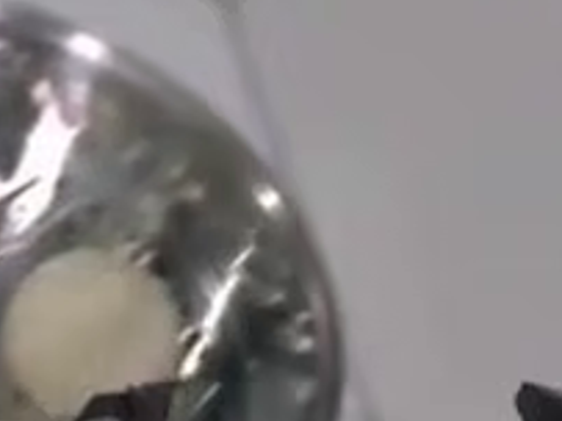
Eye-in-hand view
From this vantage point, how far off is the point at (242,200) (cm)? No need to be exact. The camera is separated from the point at (242,200) by 43 centimetres.
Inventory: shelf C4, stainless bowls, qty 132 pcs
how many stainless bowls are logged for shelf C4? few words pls 132 pcs
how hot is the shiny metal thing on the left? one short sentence Can't tell its temperature from a photo.
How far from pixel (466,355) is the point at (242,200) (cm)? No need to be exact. A straight line from the point at (242,200) to pixel (466,355) would be 24 centimetres long.
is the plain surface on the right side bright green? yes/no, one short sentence No, it's grey.
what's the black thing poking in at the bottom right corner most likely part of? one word Gripper
